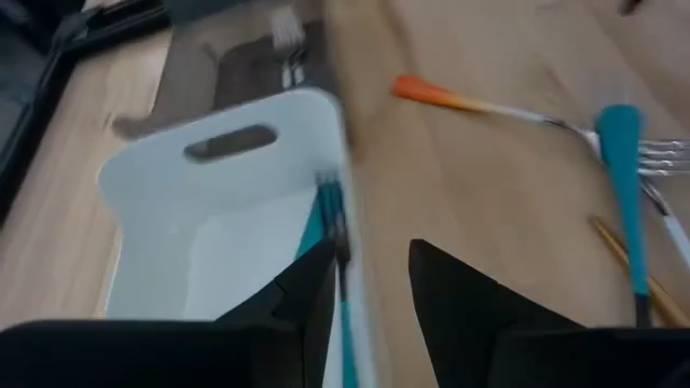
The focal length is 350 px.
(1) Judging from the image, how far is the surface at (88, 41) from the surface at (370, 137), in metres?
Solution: ~0.394 metres
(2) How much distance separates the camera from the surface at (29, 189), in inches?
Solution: ~12.5 inches
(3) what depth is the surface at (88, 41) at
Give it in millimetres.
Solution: ~414 millimetres
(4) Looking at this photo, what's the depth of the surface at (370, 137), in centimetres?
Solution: ~24.7 centimetres
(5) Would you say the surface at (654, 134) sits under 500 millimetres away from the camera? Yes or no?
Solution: Yes
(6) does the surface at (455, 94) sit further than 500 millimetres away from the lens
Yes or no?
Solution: No
